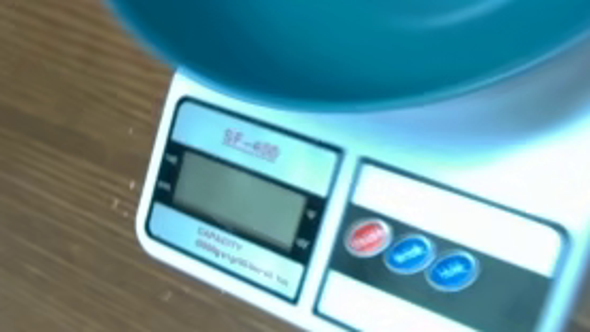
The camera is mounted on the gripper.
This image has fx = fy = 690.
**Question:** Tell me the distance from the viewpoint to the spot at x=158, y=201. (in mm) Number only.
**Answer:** 257

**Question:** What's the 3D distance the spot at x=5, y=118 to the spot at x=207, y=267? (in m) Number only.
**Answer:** 0.133

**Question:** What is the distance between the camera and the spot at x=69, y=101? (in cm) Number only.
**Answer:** 30.0

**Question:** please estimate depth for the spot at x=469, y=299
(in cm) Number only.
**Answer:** 21.0

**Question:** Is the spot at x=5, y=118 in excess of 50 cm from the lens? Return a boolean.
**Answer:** False

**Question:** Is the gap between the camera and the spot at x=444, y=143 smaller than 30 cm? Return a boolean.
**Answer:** True

